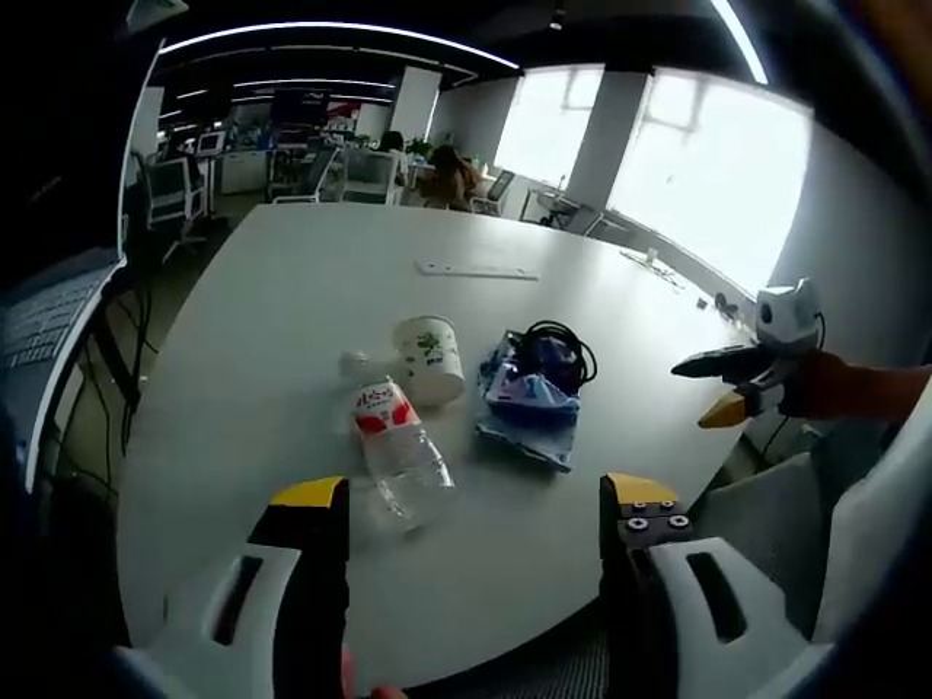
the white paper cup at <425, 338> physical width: 5.9cm
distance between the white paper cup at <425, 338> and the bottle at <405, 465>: 13.9cm
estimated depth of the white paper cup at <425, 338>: 30.8cm
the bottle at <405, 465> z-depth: 20.5cm
